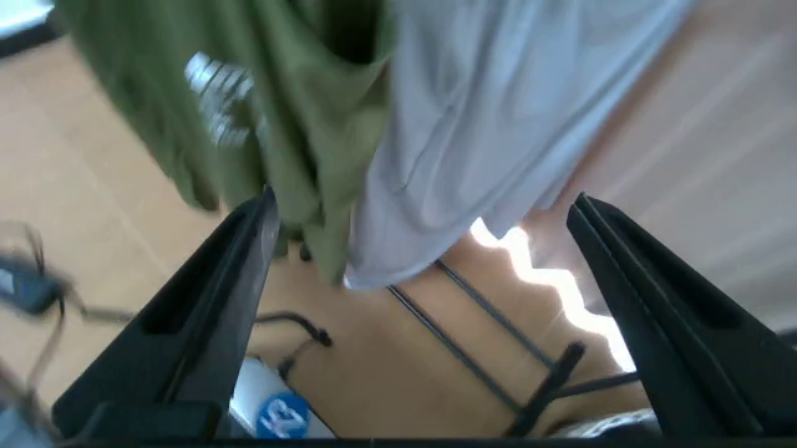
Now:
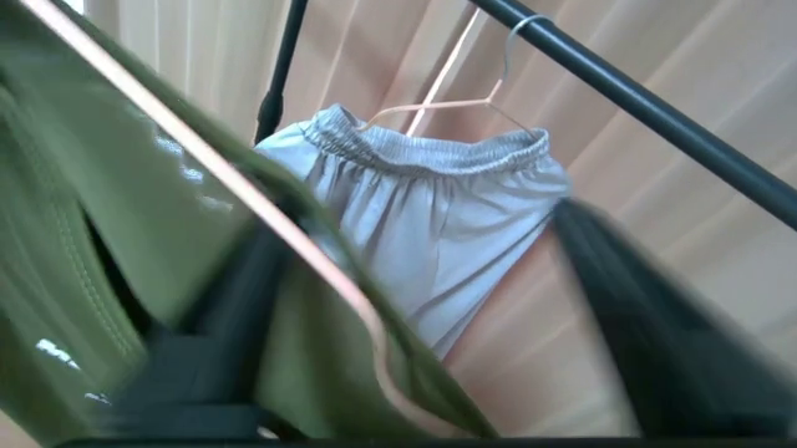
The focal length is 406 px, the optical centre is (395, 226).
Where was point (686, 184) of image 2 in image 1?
out of view
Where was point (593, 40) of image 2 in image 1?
out of view
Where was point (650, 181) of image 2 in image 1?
out of view
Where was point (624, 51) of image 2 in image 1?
out of view
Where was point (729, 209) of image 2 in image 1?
out of view
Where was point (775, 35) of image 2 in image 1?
out of view
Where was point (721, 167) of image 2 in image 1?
out of view
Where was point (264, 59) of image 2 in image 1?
out of view
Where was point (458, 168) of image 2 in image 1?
out of view
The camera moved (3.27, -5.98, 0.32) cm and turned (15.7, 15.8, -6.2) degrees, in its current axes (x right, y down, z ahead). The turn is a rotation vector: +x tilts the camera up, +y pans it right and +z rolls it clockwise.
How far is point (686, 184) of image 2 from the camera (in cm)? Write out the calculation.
Match in image 1: out of view, so can't triangulate
Depth ~ 51.0 cm
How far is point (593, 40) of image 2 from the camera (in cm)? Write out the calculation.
Match in image 1: out of view, so can't triangulate
Depth ~ 48.7 cm
